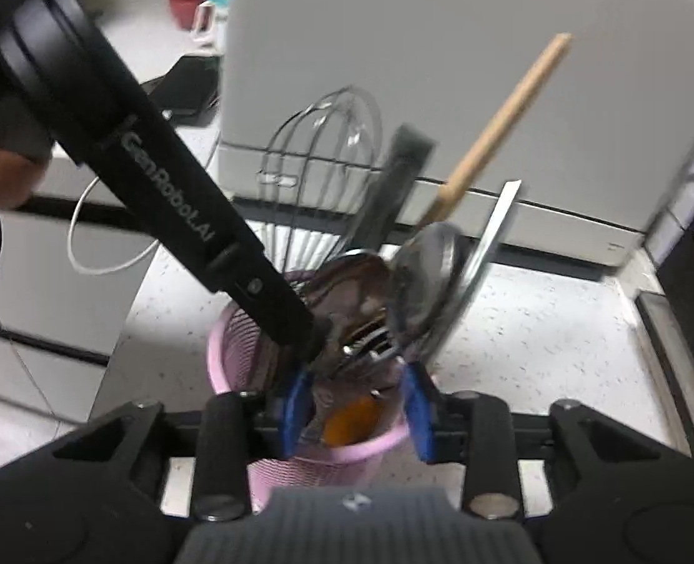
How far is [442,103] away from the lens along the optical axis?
294 millimetres

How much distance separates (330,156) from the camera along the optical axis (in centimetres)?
32.8

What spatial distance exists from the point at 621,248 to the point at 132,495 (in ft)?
1.395

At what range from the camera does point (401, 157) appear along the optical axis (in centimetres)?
15.2

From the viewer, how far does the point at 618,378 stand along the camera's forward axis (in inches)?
12.57

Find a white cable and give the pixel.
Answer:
(74, 253)

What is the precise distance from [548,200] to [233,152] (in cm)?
24.5

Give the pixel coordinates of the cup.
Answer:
[240,360]

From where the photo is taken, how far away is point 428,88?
28.6 centimetres

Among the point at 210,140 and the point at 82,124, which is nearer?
the point at 82,124

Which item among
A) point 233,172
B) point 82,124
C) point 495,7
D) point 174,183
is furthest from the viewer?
point 233,172

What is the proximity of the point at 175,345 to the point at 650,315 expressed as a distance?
0.336 meters

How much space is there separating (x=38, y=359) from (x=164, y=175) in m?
0.764

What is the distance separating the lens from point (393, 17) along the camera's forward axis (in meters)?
0.252

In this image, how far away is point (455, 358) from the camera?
1.019ft

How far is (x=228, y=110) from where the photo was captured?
0.305 meters

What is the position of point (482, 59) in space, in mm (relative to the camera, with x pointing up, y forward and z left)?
(142, 268, -86)

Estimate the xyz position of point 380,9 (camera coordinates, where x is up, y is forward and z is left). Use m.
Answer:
(0.164, 0.249, -0.020)

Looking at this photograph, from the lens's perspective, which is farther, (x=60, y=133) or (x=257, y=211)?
(x=257, y=211)
